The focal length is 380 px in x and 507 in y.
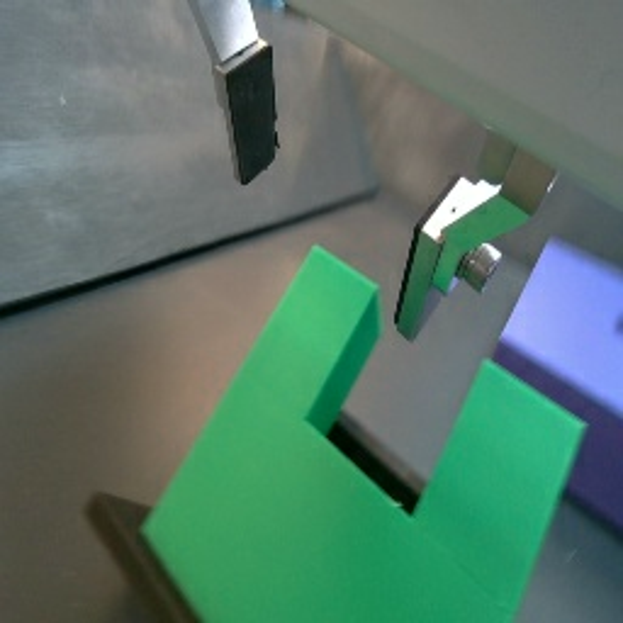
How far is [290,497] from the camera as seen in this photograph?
0.120m

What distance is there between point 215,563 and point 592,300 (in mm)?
332

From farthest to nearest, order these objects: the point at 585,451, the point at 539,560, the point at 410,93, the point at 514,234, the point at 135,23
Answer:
the point at 410,93 → the point at 514,234 → the point at 135,23 → the point at 585,451 → the point at 539,560

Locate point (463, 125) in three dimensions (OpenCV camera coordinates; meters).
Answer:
(0.210, -0.184, 0.499)

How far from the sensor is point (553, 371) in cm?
21.6

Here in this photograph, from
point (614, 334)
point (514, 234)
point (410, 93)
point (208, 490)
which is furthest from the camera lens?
point (410, 93)

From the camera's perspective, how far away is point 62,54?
11.00 inches

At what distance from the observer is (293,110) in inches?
18.34

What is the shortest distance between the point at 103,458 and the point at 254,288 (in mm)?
161

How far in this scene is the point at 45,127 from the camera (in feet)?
0.852

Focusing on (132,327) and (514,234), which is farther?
(514,234)

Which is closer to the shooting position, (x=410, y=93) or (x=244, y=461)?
(x=244, y=461)

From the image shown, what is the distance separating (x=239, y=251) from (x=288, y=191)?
0.102 meters

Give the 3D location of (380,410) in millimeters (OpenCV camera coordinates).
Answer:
(49, 48, 246)

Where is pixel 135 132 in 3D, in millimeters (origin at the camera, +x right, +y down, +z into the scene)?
(-138, -109, 307)

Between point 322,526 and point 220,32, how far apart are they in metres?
0.123

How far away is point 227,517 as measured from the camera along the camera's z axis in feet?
0.401

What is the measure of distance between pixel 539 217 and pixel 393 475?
437 mm

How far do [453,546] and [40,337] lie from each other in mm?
233

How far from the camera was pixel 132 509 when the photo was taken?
0.449ft

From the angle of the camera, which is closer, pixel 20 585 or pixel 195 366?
pixel 20 585

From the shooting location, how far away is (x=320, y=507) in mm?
117

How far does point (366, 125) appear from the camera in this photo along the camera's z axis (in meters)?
0.573
